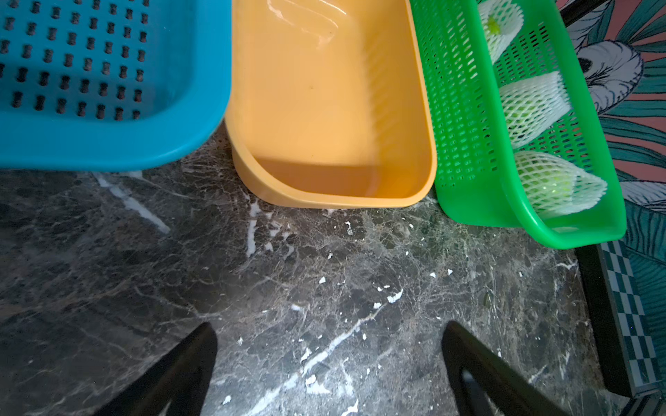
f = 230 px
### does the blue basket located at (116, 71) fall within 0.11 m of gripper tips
No

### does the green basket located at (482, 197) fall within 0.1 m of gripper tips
No

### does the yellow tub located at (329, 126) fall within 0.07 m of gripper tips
No

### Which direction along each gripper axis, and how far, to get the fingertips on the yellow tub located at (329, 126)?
Right by 0.003 m; up by 0.047 m; forward by 0.172 m

